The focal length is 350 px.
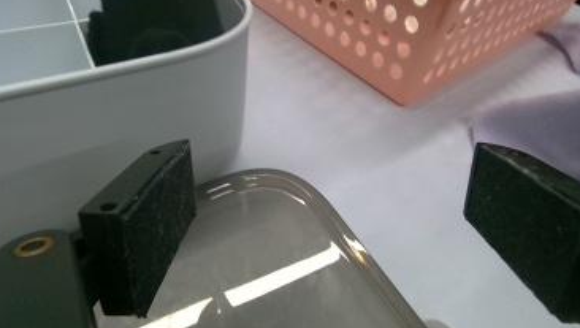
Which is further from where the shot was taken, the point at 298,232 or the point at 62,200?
the point at 298,232

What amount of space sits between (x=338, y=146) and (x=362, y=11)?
0.287ft

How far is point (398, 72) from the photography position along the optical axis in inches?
8.31

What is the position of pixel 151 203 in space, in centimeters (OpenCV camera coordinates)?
(-2.7, 0.8, 6.7)

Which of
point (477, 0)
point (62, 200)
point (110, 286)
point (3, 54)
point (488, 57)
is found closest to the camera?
point (110, 286)

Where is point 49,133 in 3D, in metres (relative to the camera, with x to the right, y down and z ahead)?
(-0.072, -0.009, 0.103)

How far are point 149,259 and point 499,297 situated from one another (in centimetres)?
14.6

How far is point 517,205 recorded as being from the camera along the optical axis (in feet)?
0.22

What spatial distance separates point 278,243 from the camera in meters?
0.15

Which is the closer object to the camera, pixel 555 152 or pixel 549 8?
pixel 555 152

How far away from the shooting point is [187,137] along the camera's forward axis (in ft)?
0.44

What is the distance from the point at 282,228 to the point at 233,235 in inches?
0.86

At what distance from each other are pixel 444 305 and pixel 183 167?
0.403ft

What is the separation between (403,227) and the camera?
16.5 cm

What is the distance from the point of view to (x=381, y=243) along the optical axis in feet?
0.52

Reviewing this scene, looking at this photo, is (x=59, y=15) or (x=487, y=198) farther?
(x=59, y=15)

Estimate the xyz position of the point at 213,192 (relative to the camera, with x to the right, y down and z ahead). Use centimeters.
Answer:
(-3.6, 1.3, 16.4)

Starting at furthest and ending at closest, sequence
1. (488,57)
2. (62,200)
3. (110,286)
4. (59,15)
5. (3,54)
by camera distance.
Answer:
(488,57) → (59,15) → (3,54) → (62,200) → (110,286)

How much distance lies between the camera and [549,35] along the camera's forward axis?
30.6 centimetres

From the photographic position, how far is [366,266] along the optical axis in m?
0.15

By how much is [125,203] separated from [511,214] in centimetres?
7.5

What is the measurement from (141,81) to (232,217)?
7.4 cm

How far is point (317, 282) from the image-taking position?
141 mm
